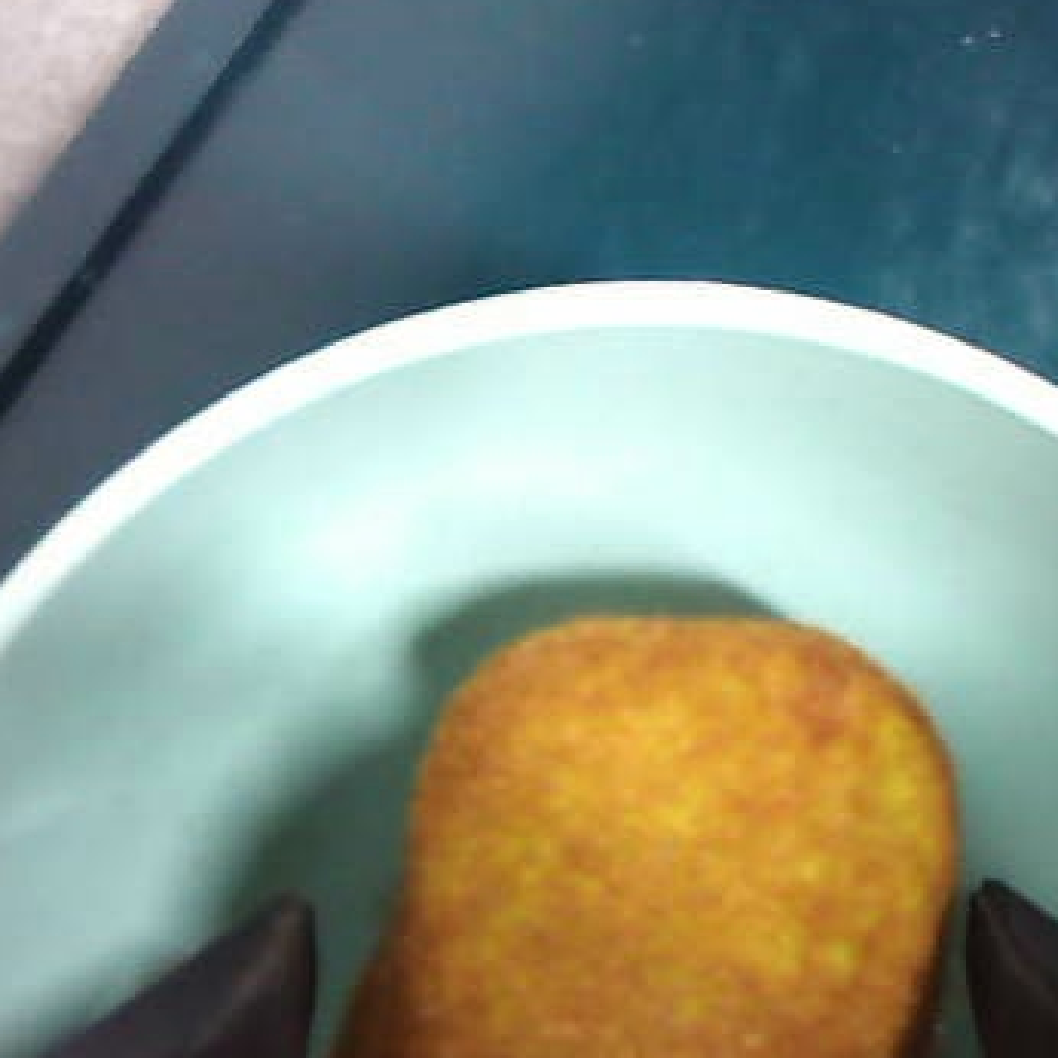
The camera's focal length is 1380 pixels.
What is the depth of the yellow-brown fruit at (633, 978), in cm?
11.9
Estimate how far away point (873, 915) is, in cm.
11.5
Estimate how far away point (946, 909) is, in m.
0.121
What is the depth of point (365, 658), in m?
0.144
